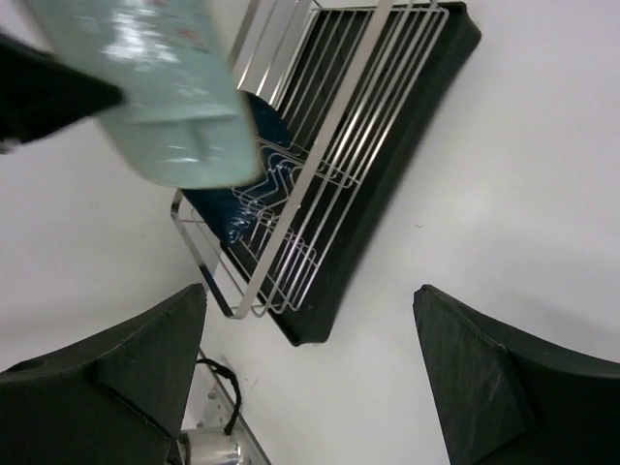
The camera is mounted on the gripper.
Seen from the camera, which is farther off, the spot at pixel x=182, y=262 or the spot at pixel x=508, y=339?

spot at pixel x=182, y=262

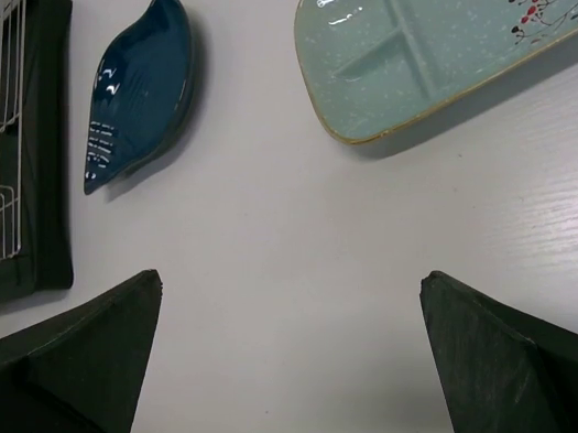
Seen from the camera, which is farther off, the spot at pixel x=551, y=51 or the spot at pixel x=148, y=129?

spot at pixel x=148, y=129

